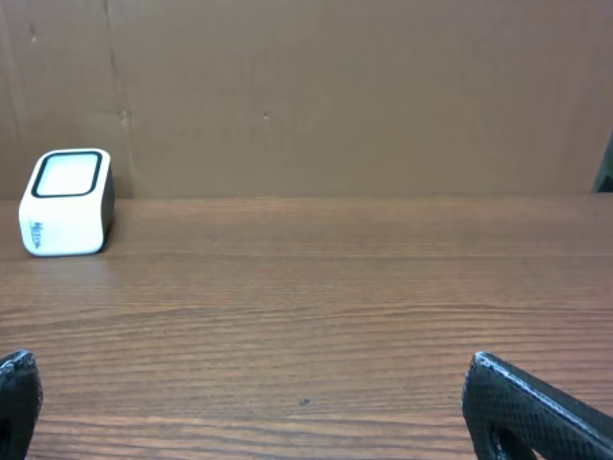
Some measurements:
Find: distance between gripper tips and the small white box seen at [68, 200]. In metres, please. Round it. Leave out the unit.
0.44
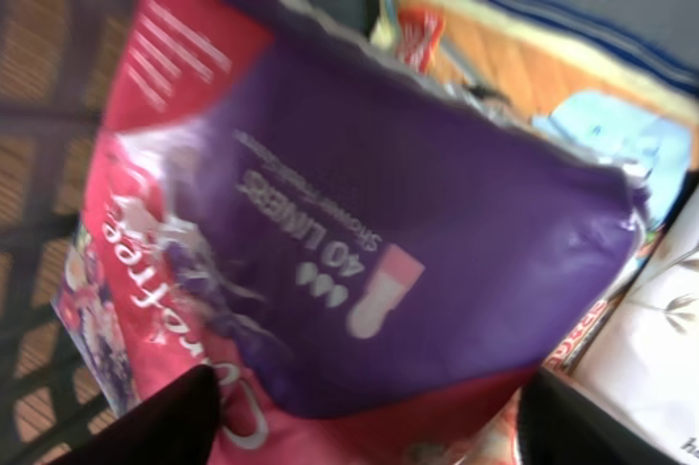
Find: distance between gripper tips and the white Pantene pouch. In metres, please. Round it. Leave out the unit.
0.10
